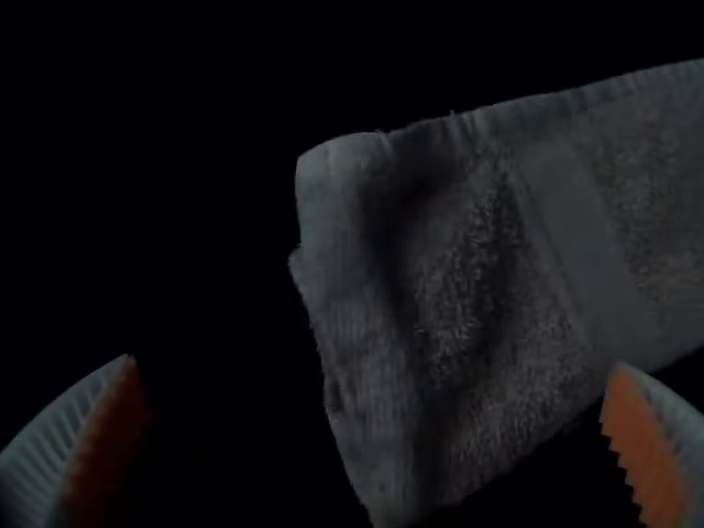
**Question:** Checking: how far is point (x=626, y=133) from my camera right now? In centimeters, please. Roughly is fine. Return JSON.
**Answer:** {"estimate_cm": 17}

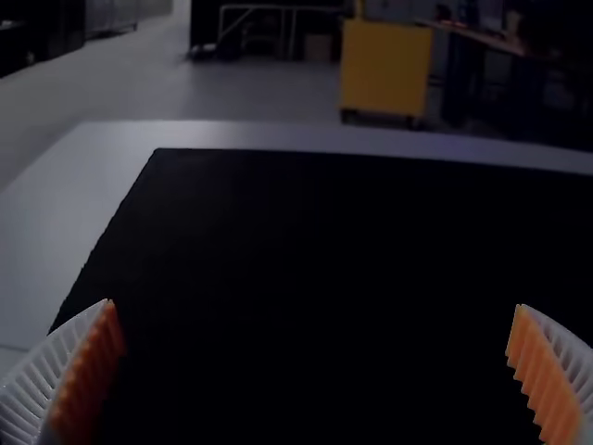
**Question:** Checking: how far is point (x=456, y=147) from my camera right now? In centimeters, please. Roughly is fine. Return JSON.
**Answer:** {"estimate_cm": 110}

